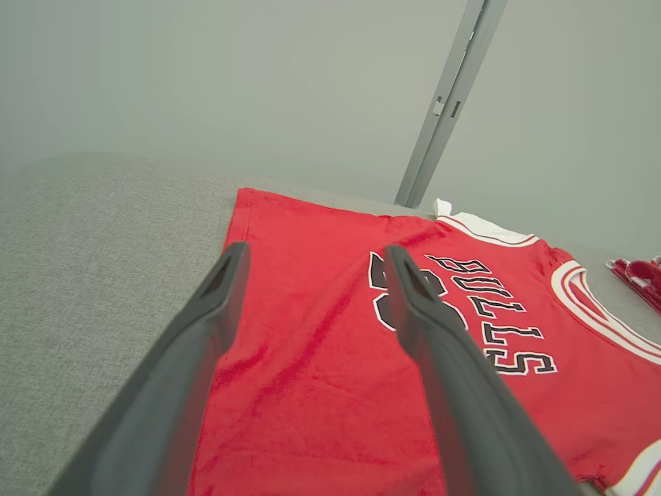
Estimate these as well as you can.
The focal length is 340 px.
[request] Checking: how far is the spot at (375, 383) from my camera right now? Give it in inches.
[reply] Relative to the camera, the spot at (375, 383) sits at a depth of 8.9 in.
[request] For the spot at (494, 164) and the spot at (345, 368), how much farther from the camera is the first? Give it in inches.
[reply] The camera's distance to the spot at (494, 164) is greater than its distance to the spot at (345, 368) by 21.9 in.
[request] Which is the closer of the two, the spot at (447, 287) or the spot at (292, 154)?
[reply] In the depth comparison of the spot at (447, 287) and the spot at (292, 154), the closer one is the spot at (447, 287).
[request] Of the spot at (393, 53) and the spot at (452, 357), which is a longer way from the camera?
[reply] Checking the spot at (393, 53) against the spot at (452, 357), the farther from the camera turns out to be the spot at (393, 53).
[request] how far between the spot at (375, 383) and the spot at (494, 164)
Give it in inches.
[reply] A straight line from the spot at (375, 383) to the spot at (494, 164) would be 28.2 in long.
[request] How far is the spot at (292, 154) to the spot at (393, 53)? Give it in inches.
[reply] Between the spot at (292, 154) and the spot at (393, 53), the distance is 11.0 in.
